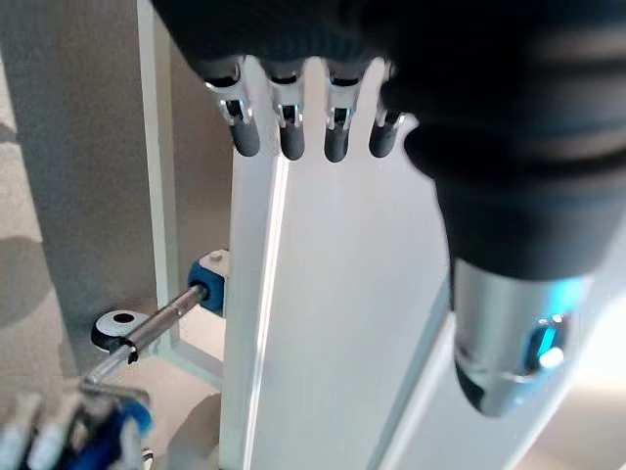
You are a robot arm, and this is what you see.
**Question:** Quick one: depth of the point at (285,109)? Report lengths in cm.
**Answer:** 14.9 cm

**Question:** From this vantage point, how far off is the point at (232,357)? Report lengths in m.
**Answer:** 0.328 m

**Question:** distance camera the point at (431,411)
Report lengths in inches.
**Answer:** 7.5 in

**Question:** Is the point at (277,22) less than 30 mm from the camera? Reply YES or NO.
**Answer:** NO

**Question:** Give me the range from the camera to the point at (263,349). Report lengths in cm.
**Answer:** 24.0 cm

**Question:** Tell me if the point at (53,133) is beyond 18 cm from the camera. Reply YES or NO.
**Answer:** YES

